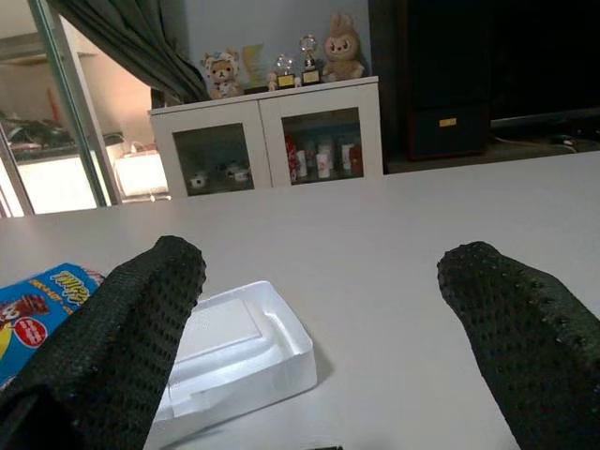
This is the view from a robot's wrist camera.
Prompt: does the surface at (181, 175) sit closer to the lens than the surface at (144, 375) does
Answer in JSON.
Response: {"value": false}

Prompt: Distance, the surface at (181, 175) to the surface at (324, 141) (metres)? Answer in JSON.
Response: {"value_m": 0.459}

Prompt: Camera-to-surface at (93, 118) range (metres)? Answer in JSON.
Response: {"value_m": 1.514}

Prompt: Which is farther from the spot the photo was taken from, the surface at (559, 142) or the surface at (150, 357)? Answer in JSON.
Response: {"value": "surface at (559, 142)"}

